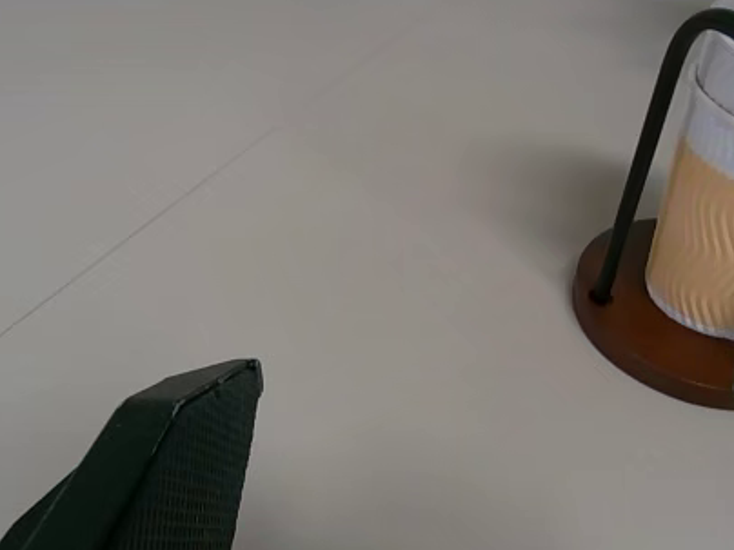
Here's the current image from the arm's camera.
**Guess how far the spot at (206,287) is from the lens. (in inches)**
Roughly 11.5 in

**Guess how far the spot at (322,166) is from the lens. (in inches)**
Roughly 13.9 in

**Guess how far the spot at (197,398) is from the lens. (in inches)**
Roughly 3.2 in

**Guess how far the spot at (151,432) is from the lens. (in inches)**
Roughly 2.8 in

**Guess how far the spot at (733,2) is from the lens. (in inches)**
Roughly 8.4 in

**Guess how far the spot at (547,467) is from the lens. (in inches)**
Roughly 8.9 in

